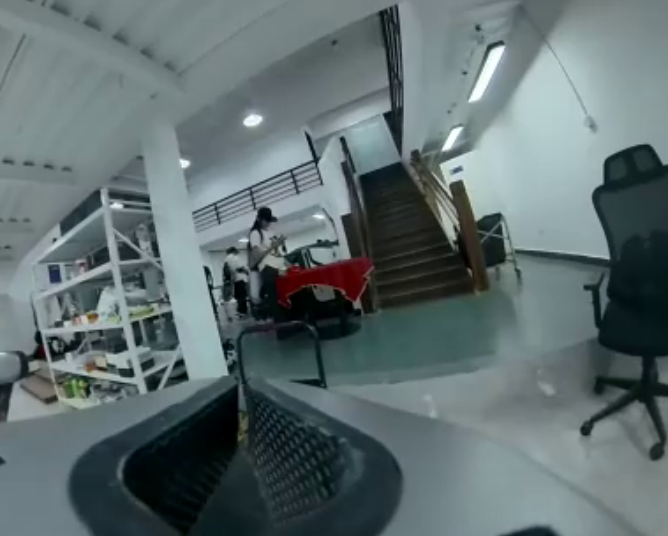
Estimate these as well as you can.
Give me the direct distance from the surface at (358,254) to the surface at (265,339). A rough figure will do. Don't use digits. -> one hundred sixty centimetres
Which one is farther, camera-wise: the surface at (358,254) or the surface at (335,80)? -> the surface at (335,80)
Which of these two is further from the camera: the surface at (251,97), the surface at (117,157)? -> the surface at (251,97)
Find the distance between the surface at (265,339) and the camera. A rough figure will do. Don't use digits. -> three hundred twenty-nine centimetres
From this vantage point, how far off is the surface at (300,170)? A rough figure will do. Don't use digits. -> seven hundred seventy-nine centimetres
